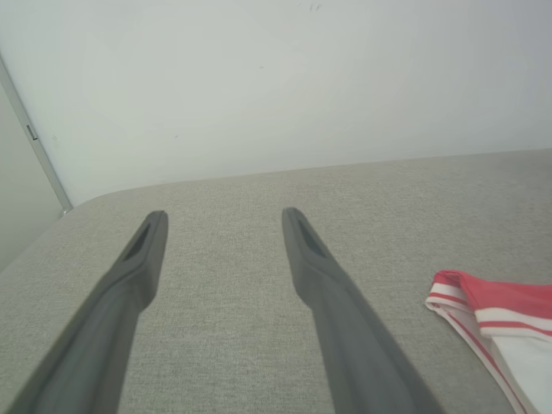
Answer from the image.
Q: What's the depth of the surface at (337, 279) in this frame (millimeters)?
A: ~76 mm
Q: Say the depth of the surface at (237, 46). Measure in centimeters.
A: ~55.7 cm
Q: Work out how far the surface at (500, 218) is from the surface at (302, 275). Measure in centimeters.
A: ~33.4 cm
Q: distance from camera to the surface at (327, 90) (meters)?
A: ~0.605 m
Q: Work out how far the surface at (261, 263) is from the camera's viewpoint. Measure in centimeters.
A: ~29.6 cm
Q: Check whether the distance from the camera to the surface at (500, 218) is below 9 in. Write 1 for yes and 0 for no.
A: 0
